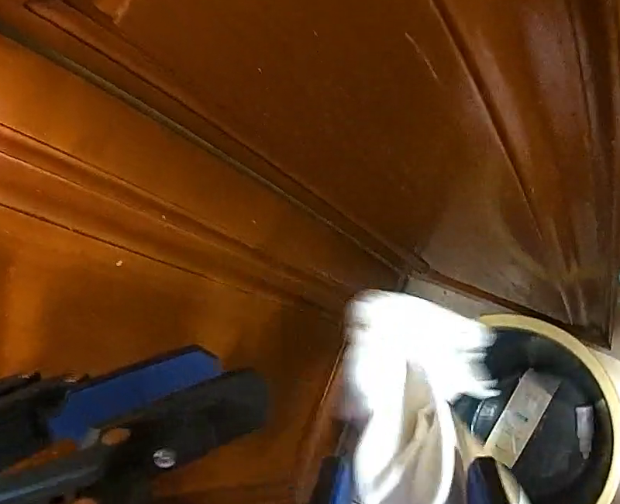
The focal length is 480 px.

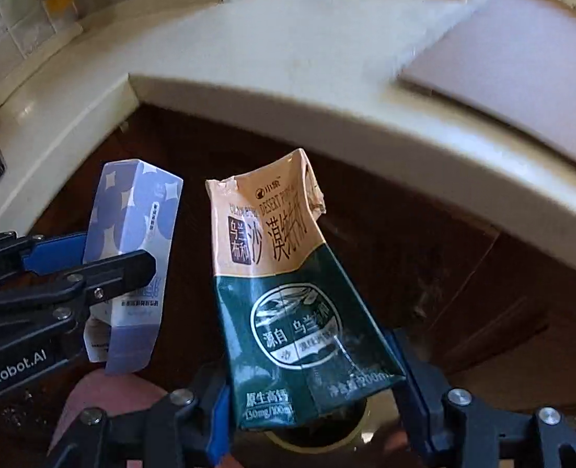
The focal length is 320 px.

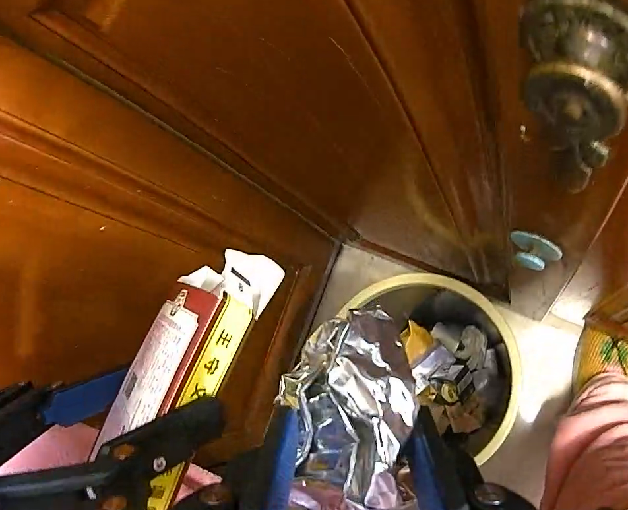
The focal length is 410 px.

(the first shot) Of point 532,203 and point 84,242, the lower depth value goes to point 532,203.
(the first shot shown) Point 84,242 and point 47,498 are 27.4 cm apart.
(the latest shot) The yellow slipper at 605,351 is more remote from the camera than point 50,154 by 19.2 cm.
